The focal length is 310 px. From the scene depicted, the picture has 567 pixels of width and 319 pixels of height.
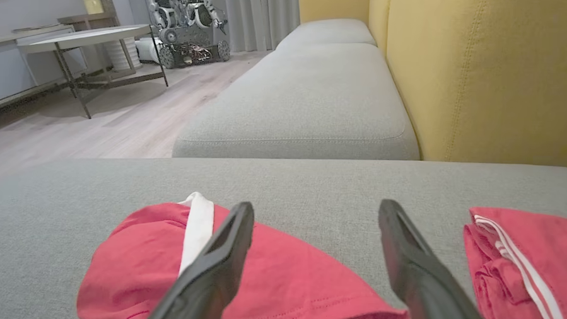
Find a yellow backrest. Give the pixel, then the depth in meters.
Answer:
[525,48], 0.451 meters

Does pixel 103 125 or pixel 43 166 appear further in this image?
pixel 103 125

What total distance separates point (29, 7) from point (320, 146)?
10.249ft

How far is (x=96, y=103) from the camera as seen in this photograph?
2.39 m

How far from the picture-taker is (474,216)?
0.881 feet

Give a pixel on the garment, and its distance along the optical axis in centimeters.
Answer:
[298, 294], 20.0 centimeters

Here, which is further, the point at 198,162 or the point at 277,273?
the point at 198,162

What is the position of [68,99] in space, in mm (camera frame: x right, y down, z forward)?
(-1691, -465, 2609)

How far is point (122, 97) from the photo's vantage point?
8.189 ft

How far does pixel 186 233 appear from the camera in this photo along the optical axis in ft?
0.80

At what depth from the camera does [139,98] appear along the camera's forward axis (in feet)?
7.93

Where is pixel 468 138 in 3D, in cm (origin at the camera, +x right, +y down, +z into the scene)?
(33.6, -3.9, 54.1)

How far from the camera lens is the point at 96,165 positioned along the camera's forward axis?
1.863 ft

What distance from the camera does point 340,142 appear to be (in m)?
0.65

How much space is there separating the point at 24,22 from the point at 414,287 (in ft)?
11.30

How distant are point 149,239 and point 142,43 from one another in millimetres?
3742

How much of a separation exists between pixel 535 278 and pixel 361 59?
3.506ft

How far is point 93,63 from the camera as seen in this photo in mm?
3043

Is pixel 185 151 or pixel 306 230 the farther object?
pixel 185 151
